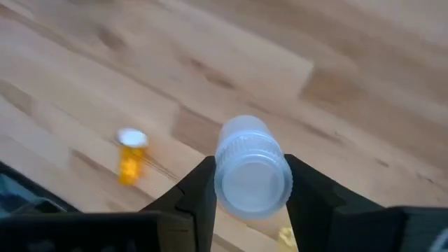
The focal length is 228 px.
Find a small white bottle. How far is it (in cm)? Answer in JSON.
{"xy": [252, 176], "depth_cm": 8.6}
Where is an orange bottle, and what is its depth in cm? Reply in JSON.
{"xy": [131, 155], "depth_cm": 26.8}
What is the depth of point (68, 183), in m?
0.319
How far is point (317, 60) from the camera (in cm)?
19.5
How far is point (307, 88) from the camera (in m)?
0.203
